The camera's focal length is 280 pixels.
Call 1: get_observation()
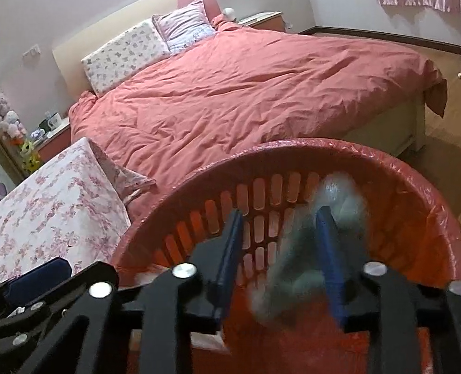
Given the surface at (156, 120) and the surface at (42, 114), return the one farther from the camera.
The surface at (42, 114)
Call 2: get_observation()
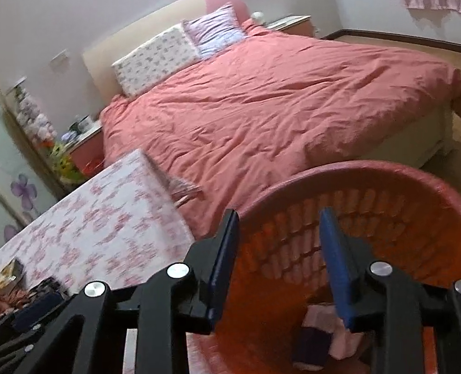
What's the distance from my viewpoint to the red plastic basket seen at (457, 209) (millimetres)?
192 mm
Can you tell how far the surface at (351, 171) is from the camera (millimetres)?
293 mm
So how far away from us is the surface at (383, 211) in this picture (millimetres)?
302 mm
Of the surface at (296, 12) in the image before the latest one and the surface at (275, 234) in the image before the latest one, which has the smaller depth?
The surface at (275, 234) in the image before the latest one
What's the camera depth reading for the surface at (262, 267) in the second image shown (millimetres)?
346 mm
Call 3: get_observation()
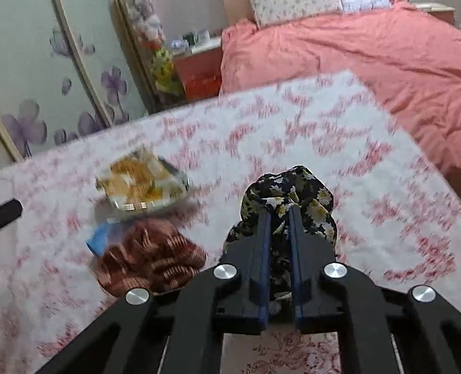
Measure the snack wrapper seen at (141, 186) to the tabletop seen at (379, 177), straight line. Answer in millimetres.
240 mm
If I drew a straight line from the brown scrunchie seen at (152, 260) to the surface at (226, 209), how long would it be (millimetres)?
91 mm
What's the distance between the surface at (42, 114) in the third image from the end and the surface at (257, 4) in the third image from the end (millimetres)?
2245 mm
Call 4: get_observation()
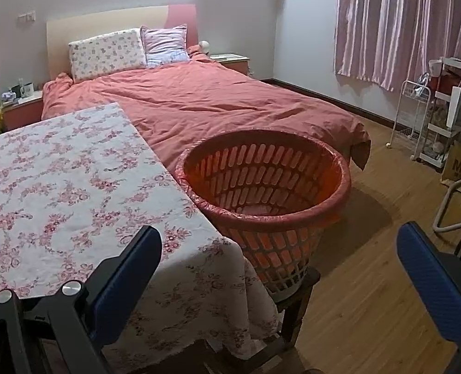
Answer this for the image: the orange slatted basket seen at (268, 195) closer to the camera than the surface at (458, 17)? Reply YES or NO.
YES
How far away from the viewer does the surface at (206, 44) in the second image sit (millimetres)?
2058 mm
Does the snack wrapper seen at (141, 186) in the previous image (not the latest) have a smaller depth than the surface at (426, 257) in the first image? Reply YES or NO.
NO
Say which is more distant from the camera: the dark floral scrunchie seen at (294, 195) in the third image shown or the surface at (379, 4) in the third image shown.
The surface at (379, 4) in the third image shown
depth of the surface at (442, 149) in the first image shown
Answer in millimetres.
980 mm
